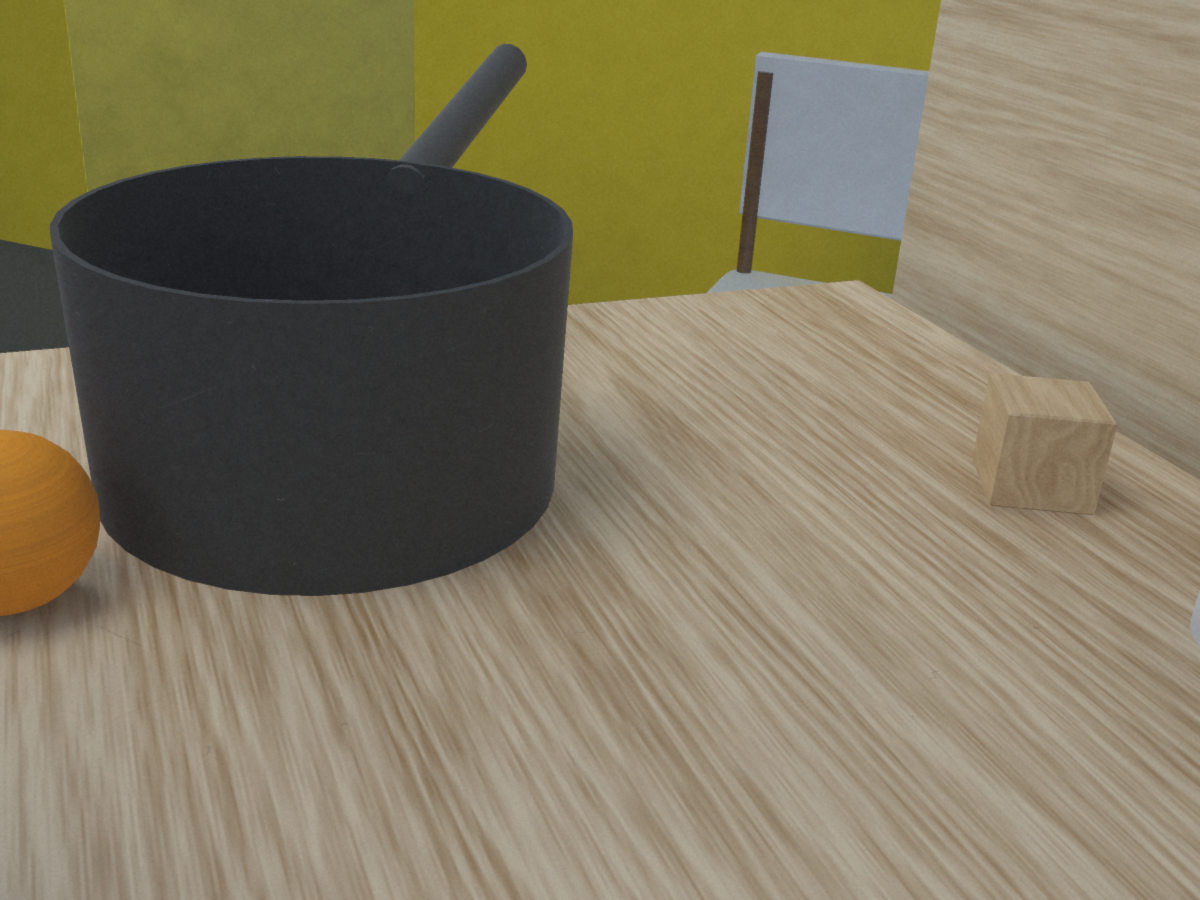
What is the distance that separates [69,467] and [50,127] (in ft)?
11.31

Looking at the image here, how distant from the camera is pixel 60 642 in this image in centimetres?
43.7

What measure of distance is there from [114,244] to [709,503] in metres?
0.28

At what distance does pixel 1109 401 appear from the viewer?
2.296 feet

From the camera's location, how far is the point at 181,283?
1.899ft

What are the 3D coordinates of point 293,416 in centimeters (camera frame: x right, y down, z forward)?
(-10.5, -1.1, 43.7)

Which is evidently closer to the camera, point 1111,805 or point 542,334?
point 1111,805

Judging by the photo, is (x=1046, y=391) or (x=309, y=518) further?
(x=1046, y=391)

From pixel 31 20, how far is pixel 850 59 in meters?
2.17

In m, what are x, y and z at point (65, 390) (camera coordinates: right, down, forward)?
(-0.259, -0.029, 0.620)

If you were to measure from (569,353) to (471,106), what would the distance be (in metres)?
0.14

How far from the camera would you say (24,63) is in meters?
3.45

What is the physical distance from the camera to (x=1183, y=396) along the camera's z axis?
652mm

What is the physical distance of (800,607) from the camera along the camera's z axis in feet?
1.58

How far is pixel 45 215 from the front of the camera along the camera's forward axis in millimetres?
3631

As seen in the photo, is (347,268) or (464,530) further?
(347,268)

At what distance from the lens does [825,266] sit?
2.85 meters

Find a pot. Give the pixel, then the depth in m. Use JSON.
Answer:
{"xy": [320, 389], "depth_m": 0.434}
